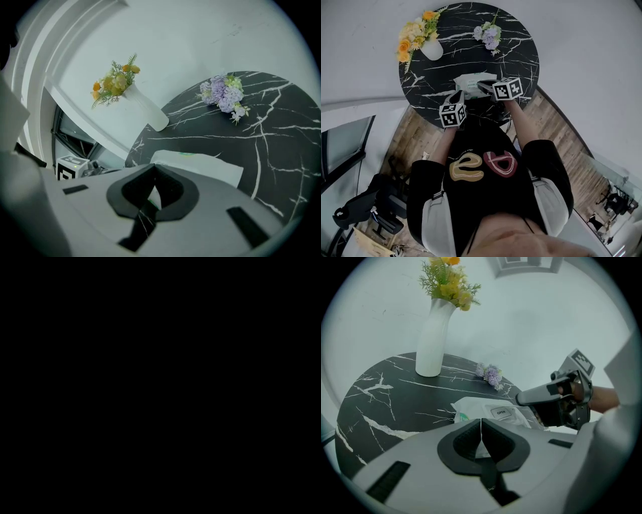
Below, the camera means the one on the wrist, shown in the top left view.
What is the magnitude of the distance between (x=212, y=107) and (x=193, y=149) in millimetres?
164

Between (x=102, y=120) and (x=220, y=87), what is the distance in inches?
29.68

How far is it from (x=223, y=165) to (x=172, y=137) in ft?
0.643

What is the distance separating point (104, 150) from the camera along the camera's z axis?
1.020 m

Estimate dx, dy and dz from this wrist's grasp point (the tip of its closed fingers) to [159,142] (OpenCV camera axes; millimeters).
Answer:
(13, 5, 207)

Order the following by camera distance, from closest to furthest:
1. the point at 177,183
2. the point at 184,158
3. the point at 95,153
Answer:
the point at 177,183 → the point at 184,158 → the point at 95,153

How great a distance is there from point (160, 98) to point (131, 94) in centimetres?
30.7

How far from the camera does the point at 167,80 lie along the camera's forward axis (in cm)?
49.2

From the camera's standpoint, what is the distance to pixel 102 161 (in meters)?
1.102

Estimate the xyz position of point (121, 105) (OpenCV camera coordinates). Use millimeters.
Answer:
(-274, -174, 533)

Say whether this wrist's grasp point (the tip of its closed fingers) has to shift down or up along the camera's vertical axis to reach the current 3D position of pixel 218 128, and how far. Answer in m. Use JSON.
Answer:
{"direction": "up", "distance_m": 0.053}

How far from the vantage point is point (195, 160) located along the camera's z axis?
11.8 cm

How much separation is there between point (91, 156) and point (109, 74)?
1.426m

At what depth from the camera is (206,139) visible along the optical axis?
17.5cm

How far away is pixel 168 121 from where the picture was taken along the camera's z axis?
36.1 cm

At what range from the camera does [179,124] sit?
0.979ft

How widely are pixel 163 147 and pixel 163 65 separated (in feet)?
1.753

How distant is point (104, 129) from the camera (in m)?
0.589

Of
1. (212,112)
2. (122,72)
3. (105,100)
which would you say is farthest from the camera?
(105,100)

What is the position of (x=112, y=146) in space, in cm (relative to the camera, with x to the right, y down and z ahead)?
(-41.7, 17.0, 63.2)

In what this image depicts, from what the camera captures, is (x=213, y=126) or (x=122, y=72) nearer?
(x=213, y=126)

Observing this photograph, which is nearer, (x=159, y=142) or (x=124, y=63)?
(x=159, y=142)

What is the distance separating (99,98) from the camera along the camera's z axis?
24.5 centimetres

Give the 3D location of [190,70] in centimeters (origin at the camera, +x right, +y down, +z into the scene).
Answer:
(24.7, -43.8, 46.5)

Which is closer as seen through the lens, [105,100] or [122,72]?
[122,72]

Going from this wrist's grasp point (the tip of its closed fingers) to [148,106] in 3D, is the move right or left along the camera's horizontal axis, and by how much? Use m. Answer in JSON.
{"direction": "left", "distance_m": 0.035}

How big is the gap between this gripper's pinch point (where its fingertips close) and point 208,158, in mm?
91
